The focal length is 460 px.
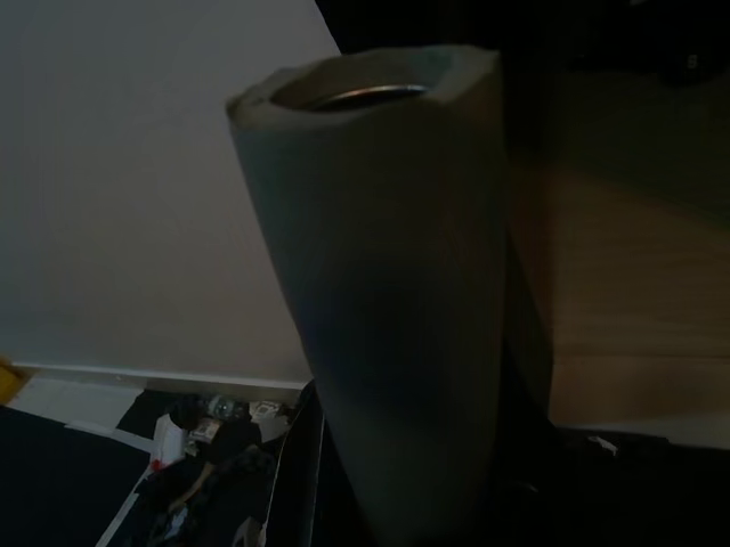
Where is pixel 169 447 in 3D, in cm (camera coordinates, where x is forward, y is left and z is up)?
(73.7, 31.8, -28.5)

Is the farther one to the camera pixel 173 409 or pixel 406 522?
pixel 173 409

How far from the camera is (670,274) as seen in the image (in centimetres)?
70.3

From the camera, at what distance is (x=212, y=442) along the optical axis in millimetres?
709

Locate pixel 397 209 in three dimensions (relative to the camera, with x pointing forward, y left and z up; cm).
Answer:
(5.1, -0.3, 0.7)

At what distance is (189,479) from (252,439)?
0.361ft

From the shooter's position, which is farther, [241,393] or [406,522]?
[241,393]

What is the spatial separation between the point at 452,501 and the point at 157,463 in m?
0.800

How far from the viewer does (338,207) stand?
0.169ft

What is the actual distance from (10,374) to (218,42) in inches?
45.60

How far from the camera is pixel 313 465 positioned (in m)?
0.061

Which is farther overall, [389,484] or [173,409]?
[173,409]

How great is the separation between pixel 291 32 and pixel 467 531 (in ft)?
0.979

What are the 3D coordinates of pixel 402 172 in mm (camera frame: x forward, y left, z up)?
(50, -4, 10)

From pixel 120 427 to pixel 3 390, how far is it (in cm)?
45.4

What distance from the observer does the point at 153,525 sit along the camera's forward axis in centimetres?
64.5

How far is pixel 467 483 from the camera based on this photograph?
0.061 meters

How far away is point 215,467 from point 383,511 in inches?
27.36

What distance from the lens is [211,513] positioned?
2.026 feet

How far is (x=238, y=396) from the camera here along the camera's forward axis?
0.731m

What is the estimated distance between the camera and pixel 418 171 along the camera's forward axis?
0.163 feet
